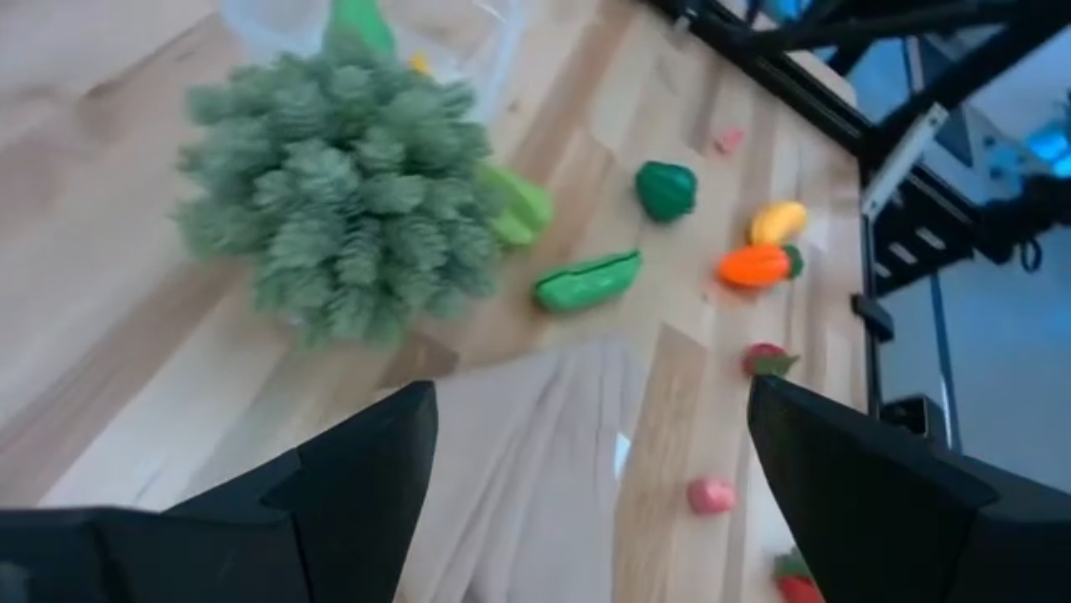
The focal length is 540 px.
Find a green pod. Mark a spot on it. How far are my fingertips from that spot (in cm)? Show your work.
Where the fingertips would meet: pixel (591, 402), depth ≈ 11.0 cm
Green pod: pixel (578, 285), depth ≈ 37.7 cm
Ahead = object depth - fingertip depth = 37.7 - 11.0 = 26.7 cm
Right of the fingertips ≈ 1.5 cm
Down from the fingertips ≈ -3.4 cm
Total distance = √(ahead² + right² + down²) = √(26.7² + 1.5² + (-3.4)²) = 27.0 cm
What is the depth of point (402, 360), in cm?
32.5
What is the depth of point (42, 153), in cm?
28.5
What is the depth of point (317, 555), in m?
0.063
